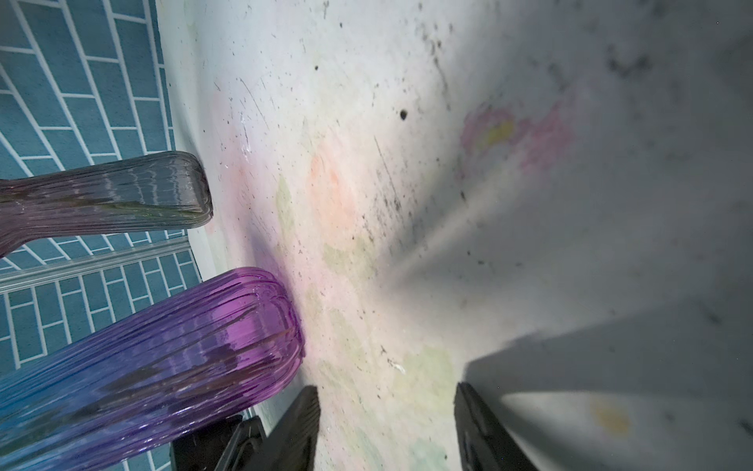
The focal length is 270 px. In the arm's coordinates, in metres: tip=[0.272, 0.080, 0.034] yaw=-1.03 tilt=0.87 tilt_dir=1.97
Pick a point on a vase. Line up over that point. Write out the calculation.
Vase: at (205, 354)
Going straight down, the gripper lands at: (427, 358)
Offset right in the picture ≈ -0.144 m
Offset up in the picture ≈ -0.057 m
Picture right, in the arm's axes = (cos(yaw), sin(yaw)) = (cos(-1.03), sin(-1.03)) = (0.515, -0.857)
Picture up, in the arm's axes = (-sin(yaw), cos(yaw)) = (0.857, 0.515)
Move = offset right × picture right + offset up × picture up = -0.144 × (0.515, -0.857) + (-0.057) × (0.857, 0.515) = (-0.123, 0.094) m
Target = tip + move = (0.272, 0.080) + (-0.123, 0.094) = (0.149, 0.174) m
Distance to move = √((-0.123)² + 0.094²) = 0.155 m
Lined up before moving (within 0.02 m)? 0.155 ≥ 0.02, so no
